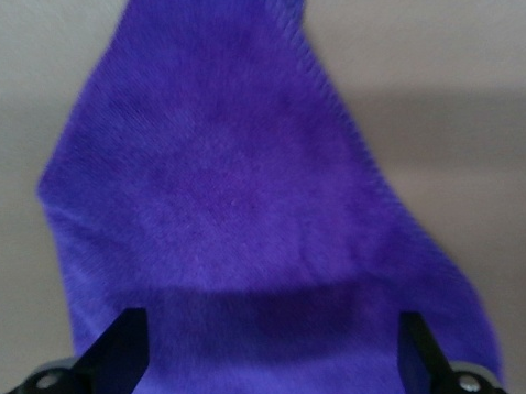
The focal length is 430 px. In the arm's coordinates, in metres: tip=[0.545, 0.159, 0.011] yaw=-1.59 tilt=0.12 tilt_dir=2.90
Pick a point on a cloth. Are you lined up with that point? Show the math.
Cloth: pixel (248, 206)
Where the gripper would land: (279, 304)
Gap right in the picture ≈ -0.012 m
Gap up in the picture ≈ 0.042 m
Picture right, in the arm's axes = (cos(yaw), sin(yaw)) = (cos(-1.59), sin(-1.59)) = (-0.019, -1.000)
Picture up, in the arm's axes = (-sin(yaw), cos(yaw)) = (1.000, -0.019)
Move = gap right × picture right + gap up × picture up = -0.012 × (-0.019, -1.000) + 0.042 × (1.000, -0.019) = (0.042, 0.011) m
New position = tip + move = (0.545, 0.159) + (0.042, 0.011) = (0.587, 0.170) m
Length of the move = √(0.042² + 0.011²) = 0.043 m
Lined up (within 0.02 m)? 0.043 ≥ 0.02, so no
